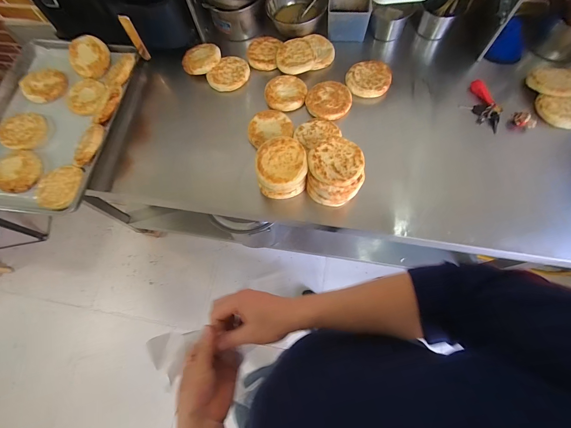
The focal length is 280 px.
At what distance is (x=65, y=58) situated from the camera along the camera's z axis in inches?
37.48

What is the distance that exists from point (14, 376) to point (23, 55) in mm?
1848

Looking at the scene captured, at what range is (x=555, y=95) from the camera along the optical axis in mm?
757

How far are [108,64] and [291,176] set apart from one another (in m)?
0.76

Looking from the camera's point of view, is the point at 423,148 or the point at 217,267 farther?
the point at 217,267

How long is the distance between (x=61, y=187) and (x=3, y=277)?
59.29 inches

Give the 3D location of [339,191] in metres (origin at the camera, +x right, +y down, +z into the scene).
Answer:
(0.128, -0.053, 0.658)

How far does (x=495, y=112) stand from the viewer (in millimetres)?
777

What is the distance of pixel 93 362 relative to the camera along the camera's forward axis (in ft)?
5.23

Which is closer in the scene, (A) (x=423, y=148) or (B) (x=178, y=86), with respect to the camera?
(A) (x=423, y=148)

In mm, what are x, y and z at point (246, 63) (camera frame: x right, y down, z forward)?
(-125, -481, 894)

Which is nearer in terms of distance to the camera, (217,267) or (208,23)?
(208,23)

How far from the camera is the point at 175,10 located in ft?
2.82

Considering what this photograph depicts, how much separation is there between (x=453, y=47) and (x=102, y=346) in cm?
217.1

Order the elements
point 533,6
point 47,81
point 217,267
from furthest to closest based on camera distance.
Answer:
point 217,267
point 47,81
point 533,6

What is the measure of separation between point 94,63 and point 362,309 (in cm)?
107.6

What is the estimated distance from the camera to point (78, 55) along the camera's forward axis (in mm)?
908

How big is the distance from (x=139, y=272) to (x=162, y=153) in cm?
105.1

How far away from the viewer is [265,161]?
664 millimetres

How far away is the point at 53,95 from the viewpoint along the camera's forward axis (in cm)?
89.7

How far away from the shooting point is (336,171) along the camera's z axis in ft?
2.11

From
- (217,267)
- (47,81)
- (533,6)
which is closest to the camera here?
(533,6)

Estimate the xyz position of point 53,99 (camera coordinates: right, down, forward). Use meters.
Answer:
(-0.746, -0.367, 0.898)
